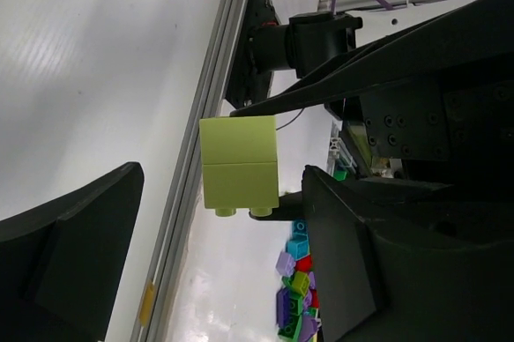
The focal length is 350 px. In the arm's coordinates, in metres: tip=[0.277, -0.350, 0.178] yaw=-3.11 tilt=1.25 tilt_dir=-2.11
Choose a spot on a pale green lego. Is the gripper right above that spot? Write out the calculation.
Pale green lego: pixel (238, 145)
Spot straight below the gripper: (217, 172)
Gap right in the image ≈ 0.000 m
Gap up in the image ≈ 0.012 m
Image right, in the arm's axes = (cos(yaw), sin(yaw)) = (cos(-3.11), sin(-3.11)) = (-1.000, -0.032)
Image up, in the arm's axes = (-sin(yaw), cos(yaw)) = (0.032, -1.000)
Move = gap right × image right + gap up × image up = 0.000 × (-1.000, -0.032) + 0.012 × (0.032, -1.000) = (0.000, -0.012) m
Target = tip + move = (0.277, -0.350) + (0.000, -0.012) = (0.277, -0.362) m
Distance to move = √(0.000² + (-0.012)²) = 0.012 m
Lined up (within 0.02 m)? 0.012 < 0.02, so yes
